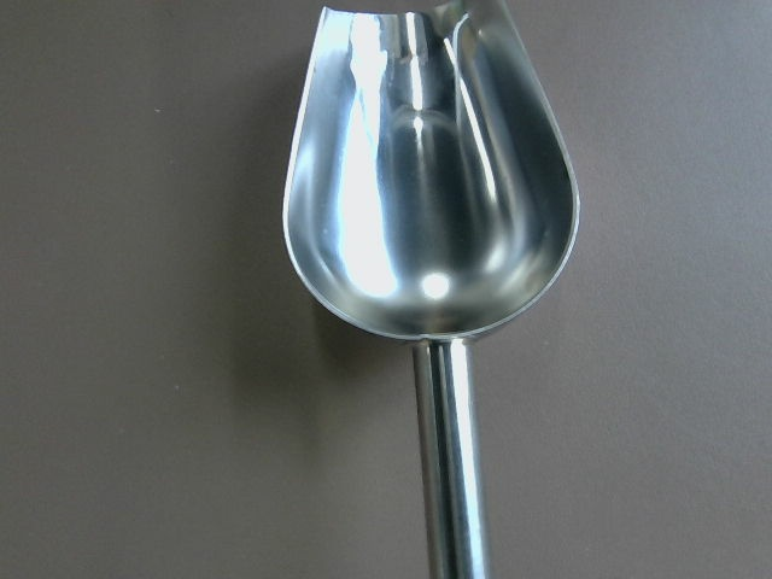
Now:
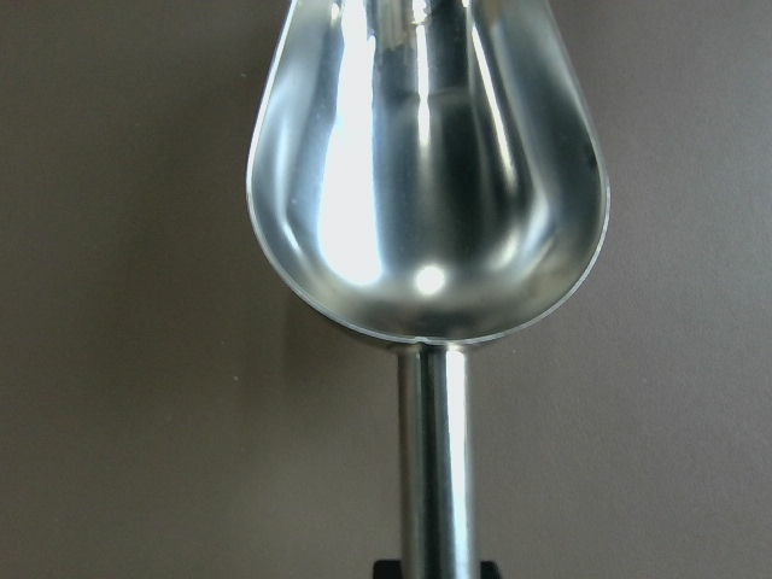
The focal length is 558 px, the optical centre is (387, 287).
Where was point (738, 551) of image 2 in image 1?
[647, 489]
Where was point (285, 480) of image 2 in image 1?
[222, 476]
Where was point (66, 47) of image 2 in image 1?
out of view
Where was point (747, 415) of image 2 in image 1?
[641, 361]
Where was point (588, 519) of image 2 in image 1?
[503, 476]
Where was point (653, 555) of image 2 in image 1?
[567, 502]
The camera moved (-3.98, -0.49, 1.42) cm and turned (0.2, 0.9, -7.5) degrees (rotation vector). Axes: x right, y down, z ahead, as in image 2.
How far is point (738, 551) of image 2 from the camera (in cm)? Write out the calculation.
In image 1: (647, 489)
Lens distortion: small
Without the rotation = (647, 489) rotated by (-0.2, -0.9, 7.5) degrees = (608, 521)
Parallax in x = 608 - 738 = -130 px
Pixels from centre = 608 - 387 = 221 px
Depth = (focal length * move right - pixels from centre * move ahead) / parallax = (558 * (-3.98) - 221 * 1.42) / (-130) = (-2220.84 - 313.82) / (-130) = -2534.66 / (-130) = 19.5 cm
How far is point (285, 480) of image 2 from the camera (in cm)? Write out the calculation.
In image 1: (222, 476)
Lens distortion: small
Without the rotation = (222, 476) rotated by (-0.2, -0.9, 7.5) degrees = (189, 455)
Parallax in x = 189 - 285 = -96 px
Pixels from centre = 189 - 387 = -198 px
Depth = (focal length * move right - pixels from centre * move ahead) / parallax = (558 * (-3.98) - (-198) * 1.42) / (-96) = (-2220.84 - (-281.16)) / (-96) = -1939.68 / (-96) = 20.2 cm
